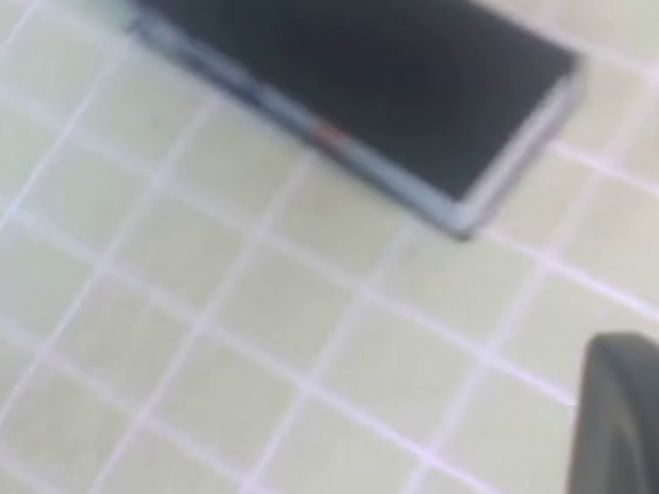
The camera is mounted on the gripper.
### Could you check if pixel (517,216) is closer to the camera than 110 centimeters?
yes

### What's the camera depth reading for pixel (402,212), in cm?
44.7 centimeters

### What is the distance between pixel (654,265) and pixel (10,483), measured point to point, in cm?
24.2 centimeters

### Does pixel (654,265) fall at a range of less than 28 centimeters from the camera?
no

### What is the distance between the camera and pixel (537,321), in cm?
43.1 centimeters

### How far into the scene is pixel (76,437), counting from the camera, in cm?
43.5 centimeters

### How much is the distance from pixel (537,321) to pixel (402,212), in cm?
6.2 centimeters

